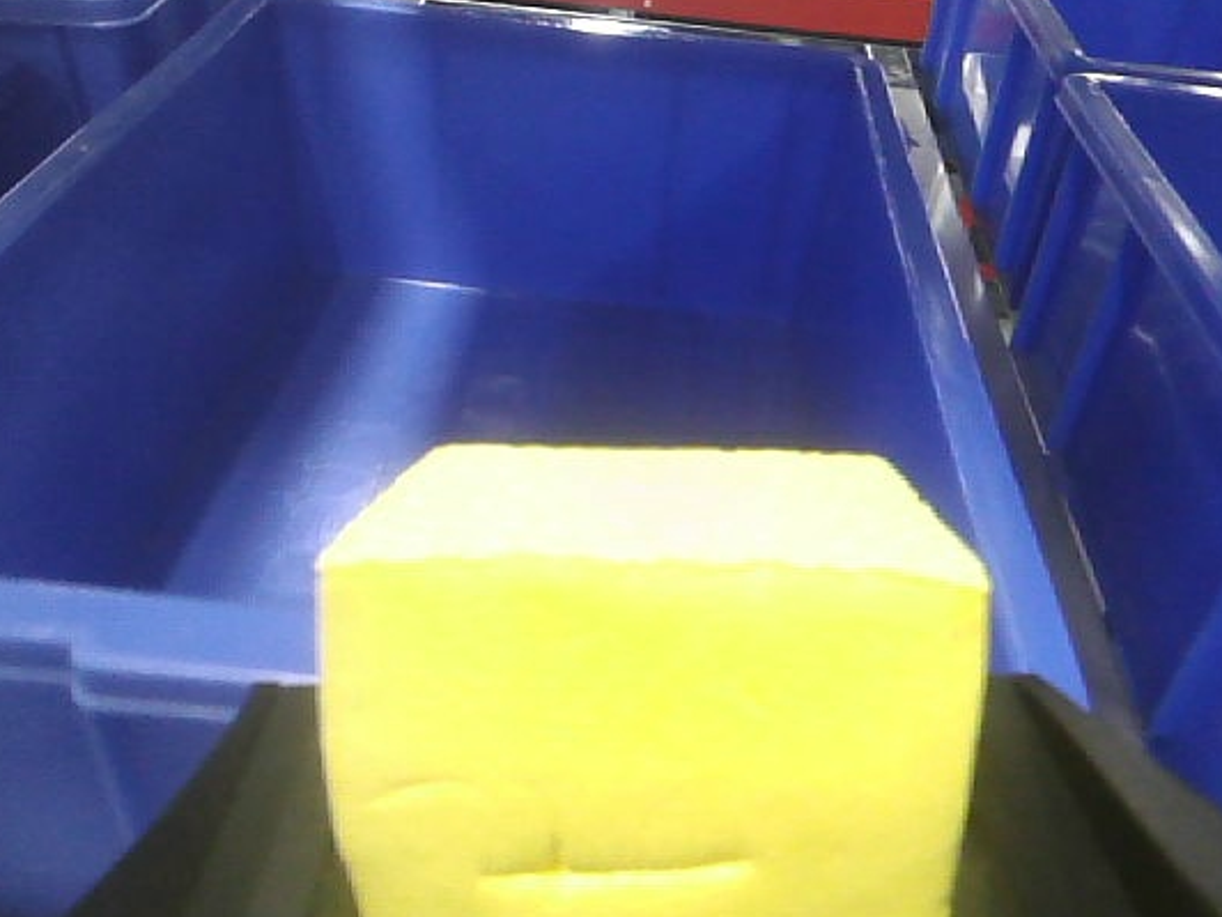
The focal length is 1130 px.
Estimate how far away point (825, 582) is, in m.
0.076
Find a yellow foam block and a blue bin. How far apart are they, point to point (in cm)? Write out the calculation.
Yellow foam block: pixel (653, 697), depth ≈ 7.7 cm
Blue bin: pixel (373, 230), depth ≈ 70.2 cm
Offset in the image plane ≈ 22.5 cm
Depth offset = 70.2 - 7.7 = 62.5 cm
Total distance = sqrt(offset in the image plane^2 + depth offset^2) = sqrt(22.5^2 + 62.5^2) = 66.4 cm
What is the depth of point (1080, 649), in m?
0.518
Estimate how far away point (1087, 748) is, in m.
0.092
